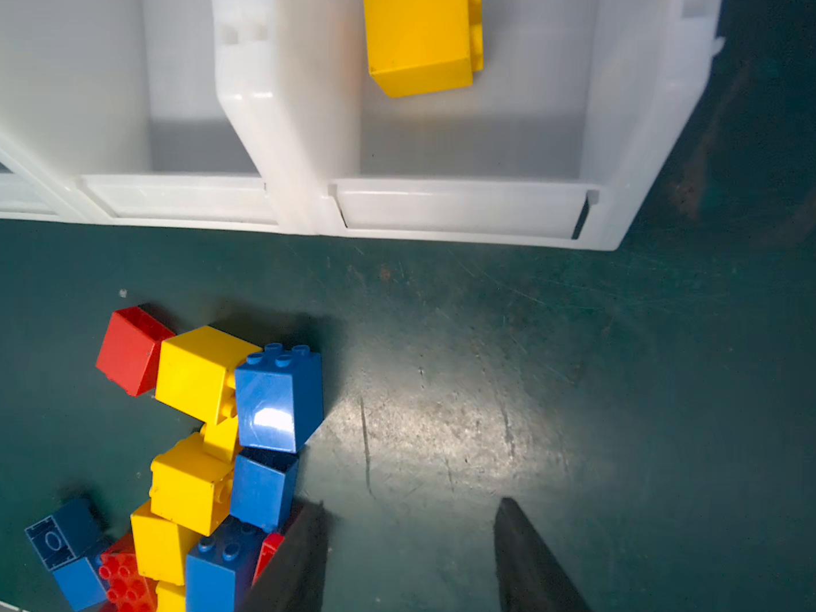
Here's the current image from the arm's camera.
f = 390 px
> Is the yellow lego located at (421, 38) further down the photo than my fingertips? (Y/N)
N
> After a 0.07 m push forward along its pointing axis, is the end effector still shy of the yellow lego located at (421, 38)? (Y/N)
Y
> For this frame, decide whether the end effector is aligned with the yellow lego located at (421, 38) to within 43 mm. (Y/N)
N
